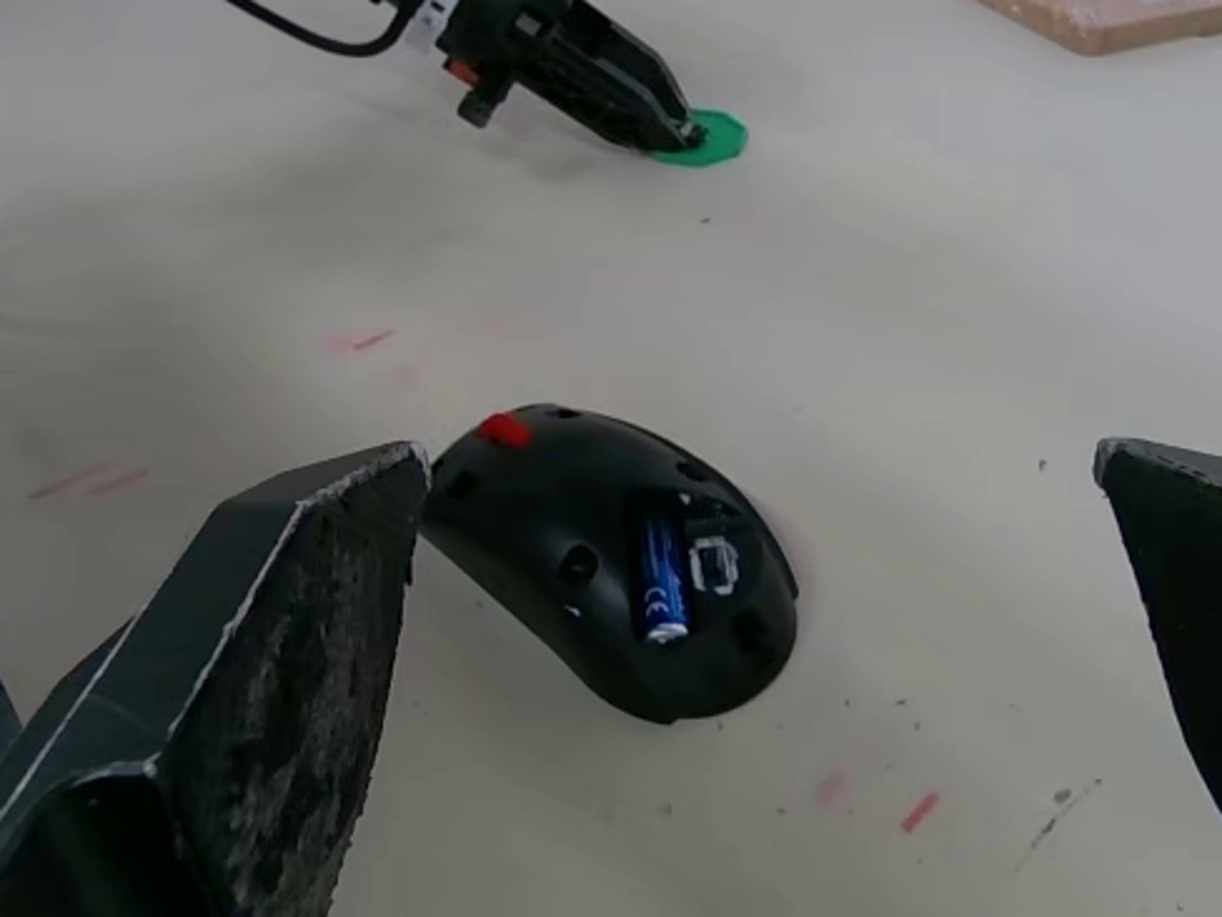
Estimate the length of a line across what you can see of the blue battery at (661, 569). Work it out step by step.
Real size ≈ 2.9 cm
Edge pixels: (658, 519), (667, 641)
Apparent size = √((667 − 658)² + (641 − 519)²) = 122 px
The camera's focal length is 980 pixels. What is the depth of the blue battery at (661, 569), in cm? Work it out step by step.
Depth = focal length × real size ÷ apparent size = 980 × 2.9 ÷ 122 = 23.3 cm
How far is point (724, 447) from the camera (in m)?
0.284
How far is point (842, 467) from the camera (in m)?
0.277
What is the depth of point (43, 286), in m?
0.353
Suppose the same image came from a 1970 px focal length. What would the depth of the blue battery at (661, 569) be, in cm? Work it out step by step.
Depth = focal length × real size ÷ apparent size = 1970 × 2.9 ÷ 122 = 46.8 cm
